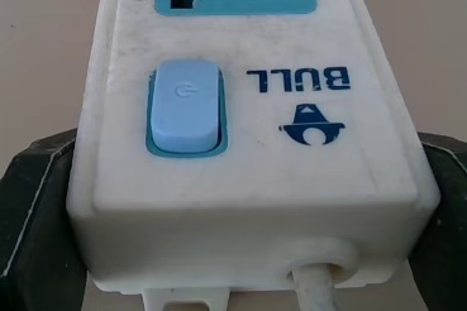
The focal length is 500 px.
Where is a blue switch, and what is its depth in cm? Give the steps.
Position in the image: (184, 118)
Edges: (151, 106), (219, 106)
Size in the image = 219 - 151 = 68 px
Actual size ≈ 1.1 cm
Depth = focal length * actual size / size in the image = 500 * 1.1 / 68 = 8.1 cm
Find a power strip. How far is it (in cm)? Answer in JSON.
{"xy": [248, 149], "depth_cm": 7.6}
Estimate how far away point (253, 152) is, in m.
0.076
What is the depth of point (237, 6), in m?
0.099
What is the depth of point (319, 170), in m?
0.074
